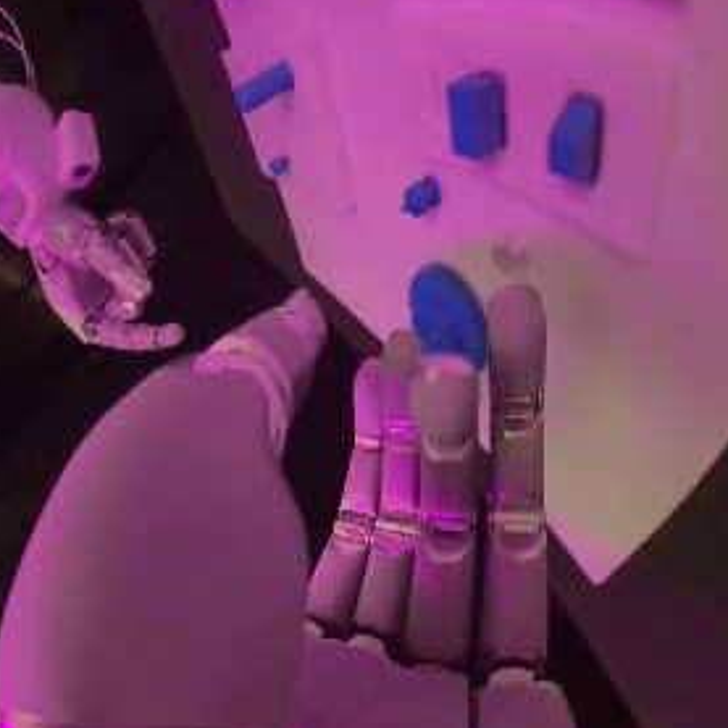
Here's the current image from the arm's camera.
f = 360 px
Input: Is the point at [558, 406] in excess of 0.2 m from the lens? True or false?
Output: false
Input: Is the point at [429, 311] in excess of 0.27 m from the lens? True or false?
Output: false
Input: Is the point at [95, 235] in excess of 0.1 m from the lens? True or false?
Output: true
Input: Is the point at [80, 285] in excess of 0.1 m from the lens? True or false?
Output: true
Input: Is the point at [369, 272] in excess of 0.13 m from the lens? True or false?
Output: true
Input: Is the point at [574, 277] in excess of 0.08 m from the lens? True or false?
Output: true
